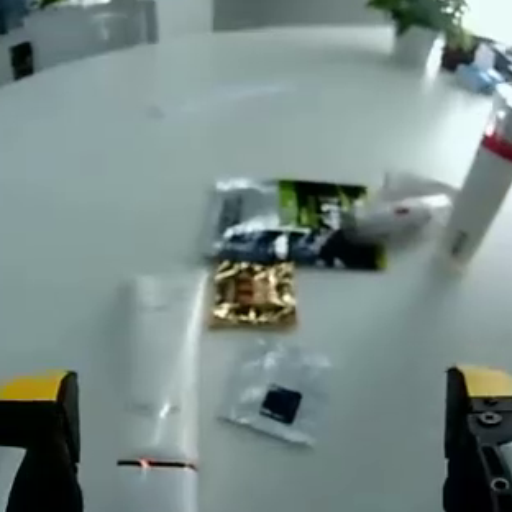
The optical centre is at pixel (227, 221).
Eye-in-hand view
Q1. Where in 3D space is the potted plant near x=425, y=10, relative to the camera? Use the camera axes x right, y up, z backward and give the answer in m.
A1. (0.522, 0.640, -0.796)

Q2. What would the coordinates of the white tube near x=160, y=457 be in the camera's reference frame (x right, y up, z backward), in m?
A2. (-0.045, -0.114, -0.141)

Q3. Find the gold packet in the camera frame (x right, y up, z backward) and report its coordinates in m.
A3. (0.004, -0.052, -0.255)

